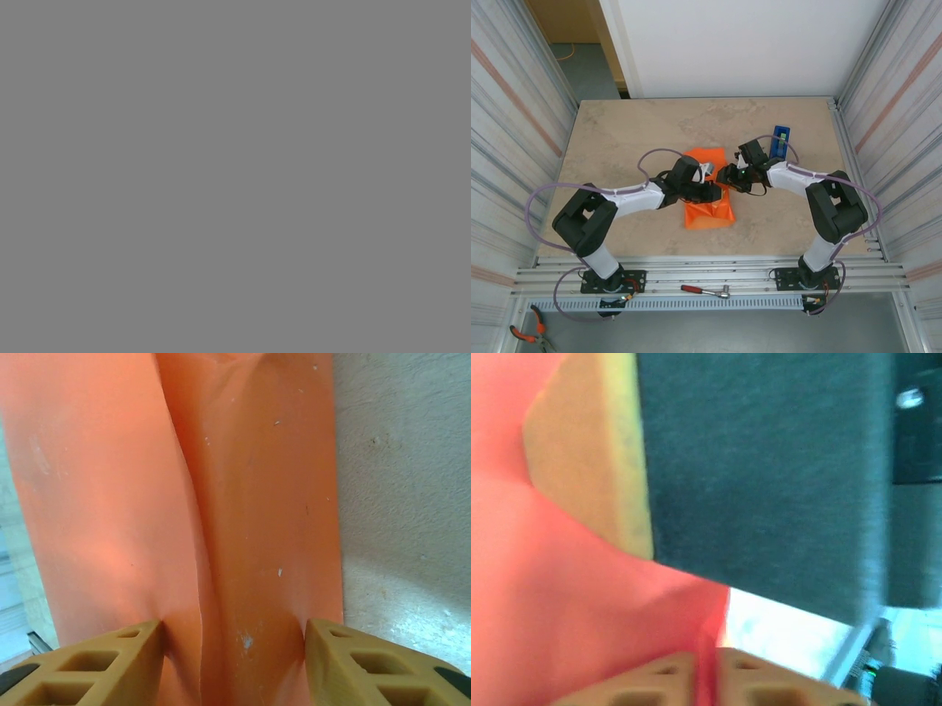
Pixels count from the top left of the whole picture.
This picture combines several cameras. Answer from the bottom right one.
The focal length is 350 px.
Question: From the end effector's own viewpoint, up or down to point at the paper near 507,593?
Answer: up

Question: Lateral offset, tool tip to the paper near 507,593 (millimetres)? No need to be exact.
Answer: left: 42 millimeters

Question: From the camera, how far is the paper near 507,593 (millimetres)? No need to be exact.
Answer: 74 millimeters

